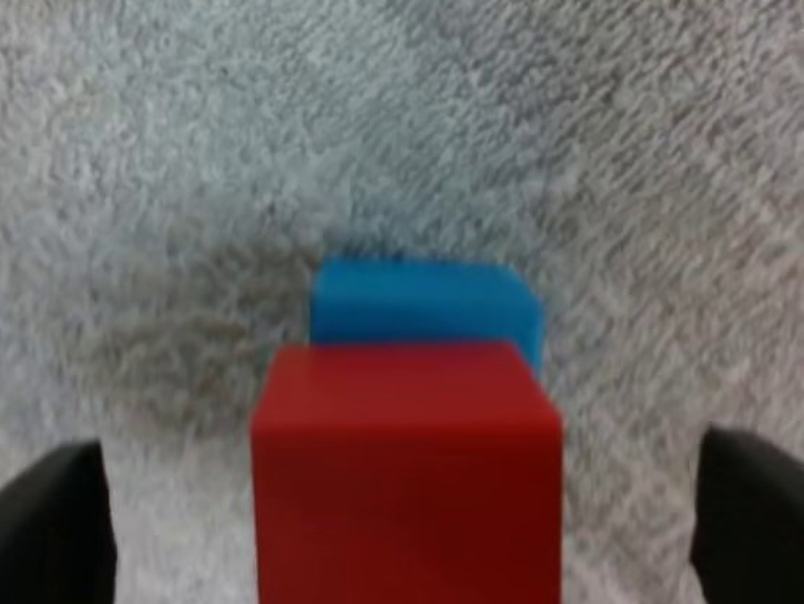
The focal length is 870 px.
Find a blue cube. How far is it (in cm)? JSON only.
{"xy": [425, 304], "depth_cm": 15.8}
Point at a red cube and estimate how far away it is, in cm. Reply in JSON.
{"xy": [404, 468], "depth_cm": 12.1}
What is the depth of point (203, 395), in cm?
18.9
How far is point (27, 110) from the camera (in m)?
0.178
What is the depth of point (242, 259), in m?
0.183
